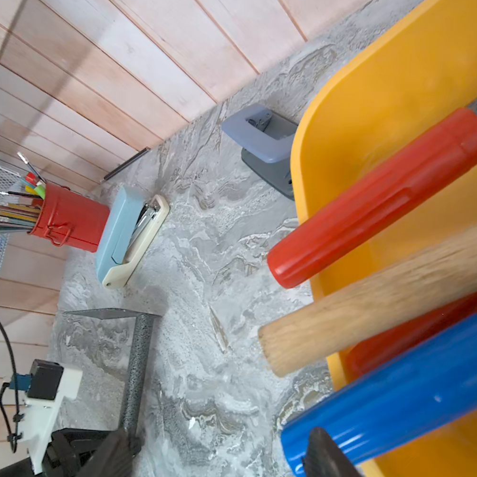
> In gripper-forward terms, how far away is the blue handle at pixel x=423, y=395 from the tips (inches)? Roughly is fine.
Estimated 1 inch.
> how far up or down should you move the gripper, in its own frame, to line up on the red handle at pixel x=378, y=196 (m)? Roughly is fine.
The up/down move of the end effector in its own frame that lines it up with the red handle at pixel x=378, y=196 is 0.05 meters up.
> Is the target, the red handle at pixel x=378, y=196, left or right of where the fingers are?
The answer is right.
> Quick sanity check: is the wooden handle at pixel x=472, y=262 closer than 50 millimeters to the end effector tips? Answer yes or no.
no
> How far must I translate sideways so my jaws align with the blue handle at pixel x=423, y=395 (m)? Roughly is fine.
For the blue handle at pixel x=423, y=395: 0.08 meters to the right.
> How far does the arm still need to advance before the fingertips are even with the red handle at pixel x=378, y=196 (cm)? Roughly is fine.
Close to 9 centimeters.
